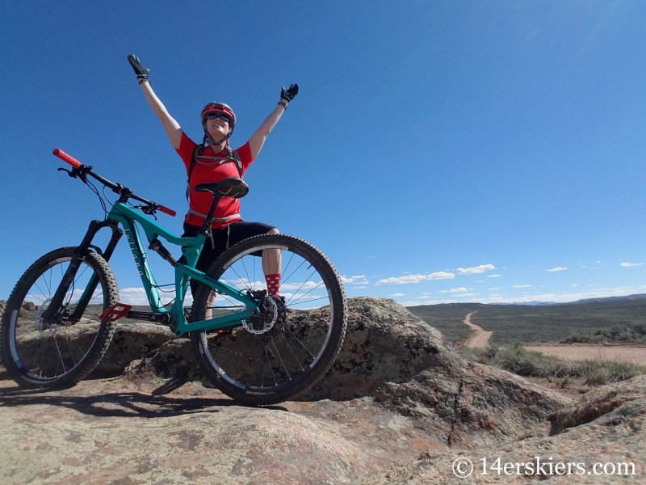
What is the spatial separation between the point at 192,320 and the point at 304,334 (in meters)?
1.02

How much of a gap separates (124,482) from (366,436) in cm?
130

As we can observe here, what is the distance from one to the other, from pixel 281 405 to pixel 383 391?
2.53ft

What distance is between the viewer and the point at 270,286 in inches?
116

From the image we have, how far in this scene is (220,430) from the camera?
174 cm

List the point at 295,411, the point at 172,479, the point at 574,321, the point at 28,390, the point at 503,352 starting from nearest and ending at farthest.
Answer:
1. the point at 172,479
2. the point at 295,411
3. the point at 28,390
4. the point at 503,352
5. the point at 574,321

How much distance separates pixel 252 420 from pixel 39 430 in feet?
3.25

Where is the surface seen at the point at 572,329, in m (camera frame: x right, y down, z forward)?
(22.68, 7.88, 32.69)

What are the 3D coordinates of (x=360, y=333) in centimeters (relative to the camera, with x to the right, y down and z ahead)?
(34, 81, 322)

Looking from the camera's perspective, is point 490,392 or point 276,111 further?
point 276,111

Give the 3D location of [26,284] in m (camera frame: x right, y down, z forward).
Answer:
(-2.94, 0.41, 3.56)

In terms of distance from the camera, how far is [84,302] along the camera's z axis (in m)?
3.48

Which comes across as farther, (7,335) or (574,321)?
(574,321)

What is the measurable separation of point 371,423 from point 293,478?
3.31 ft

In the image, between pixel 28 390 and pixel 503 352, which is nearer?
pixel 28 390

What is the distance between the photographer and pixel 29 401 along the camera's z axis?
101 inches

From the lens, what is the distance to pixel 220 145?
141 inches

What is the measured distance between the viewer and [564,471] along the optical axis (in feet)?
3.37

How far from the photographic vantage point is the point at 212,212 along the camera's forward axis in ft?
9.55

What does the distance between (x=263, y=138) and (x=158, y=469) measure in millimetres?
3005

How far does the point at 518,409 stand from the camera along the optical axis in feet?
8.60

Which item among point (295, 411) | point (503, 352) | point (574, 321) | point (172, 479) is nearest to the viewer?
point (172, 479)

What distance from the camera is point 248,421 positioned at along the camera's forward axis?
180cm
